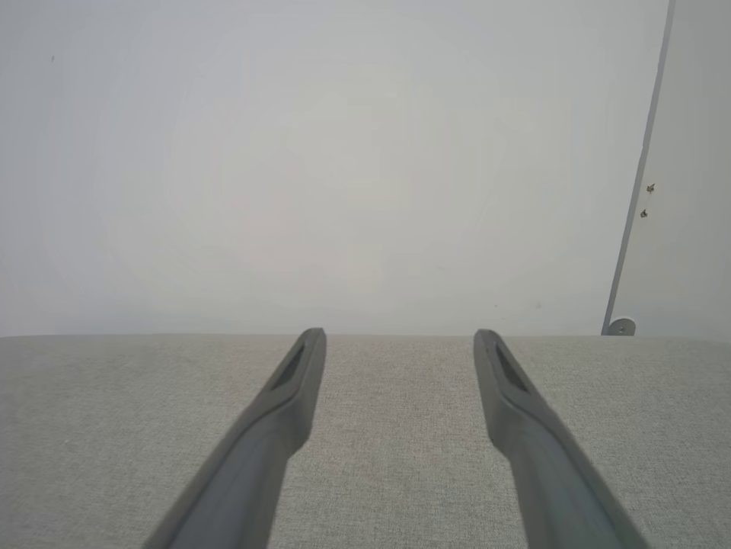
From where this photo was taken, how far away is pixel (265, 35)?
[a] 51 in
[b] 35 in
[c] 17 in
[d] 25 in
[c] 17 in
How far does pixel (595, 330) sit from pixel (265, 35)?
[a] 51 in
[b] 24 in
[b] 24 in
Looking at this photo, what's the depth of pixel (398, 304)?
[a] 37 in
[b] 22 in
[b] 22 in
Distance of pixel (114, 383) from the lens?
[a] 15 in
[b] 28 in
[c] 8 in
[a] 15 in
